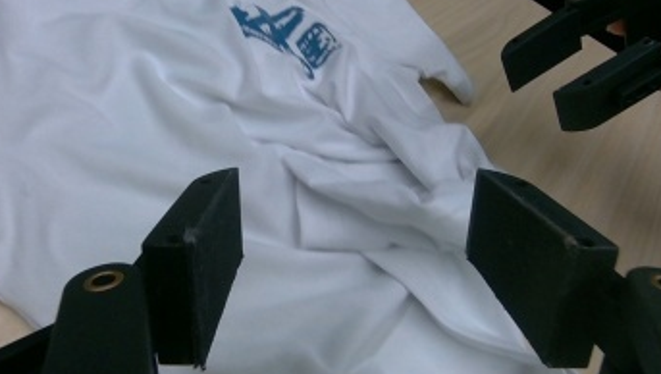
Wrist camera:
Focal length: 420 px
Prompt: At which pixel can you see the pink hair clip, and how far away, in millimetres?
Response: This image doesn't seem to have a pink hair clip in it.

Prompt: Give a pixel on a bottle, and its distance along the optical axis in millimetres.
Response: I don't see a bottle.

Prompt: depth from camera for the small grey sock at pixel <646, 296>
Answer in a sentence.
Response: I don't see any small grey sock in this image.

